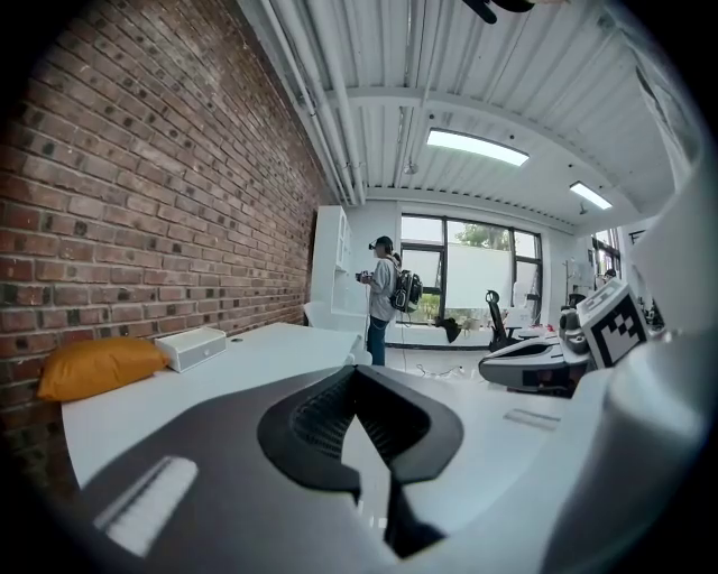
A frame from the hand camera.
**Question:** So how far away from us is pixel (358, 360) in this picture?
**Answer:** 51.7 inches

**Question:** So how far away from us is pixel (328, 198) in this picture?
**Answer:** 87.6 inches

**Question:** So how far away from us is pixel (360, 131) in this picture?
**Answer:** 64.3 inches

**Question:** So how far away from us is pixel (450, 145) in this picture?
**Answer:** 49.9 inches

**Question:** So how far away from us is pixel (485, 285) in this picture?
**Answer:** 116.8 inches

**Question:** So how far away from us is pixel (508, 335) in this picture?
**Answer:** 71.0 inches

